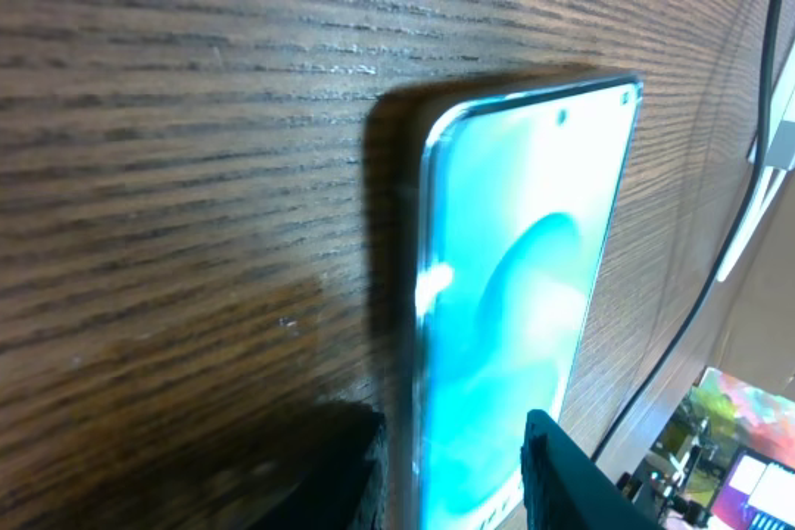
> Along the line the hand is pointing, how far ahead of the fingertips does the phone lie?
~1.0 centimeters
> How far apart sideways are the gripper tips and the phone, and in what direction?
right by 1.2 centimeters
